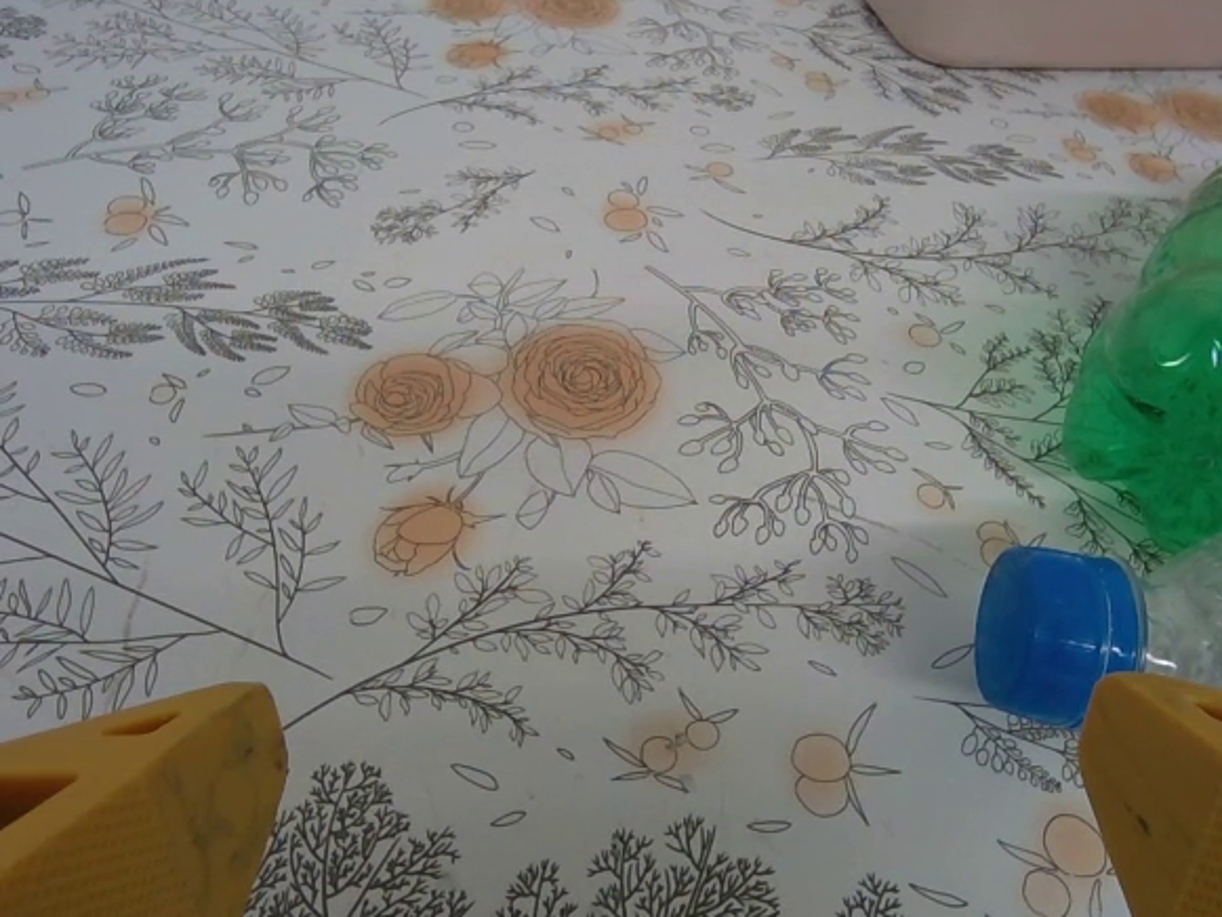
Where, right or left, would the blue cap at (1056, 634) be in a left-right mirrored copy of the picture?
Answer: Left.
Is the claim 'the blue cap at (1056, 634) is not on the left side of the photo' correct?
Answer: Yes.
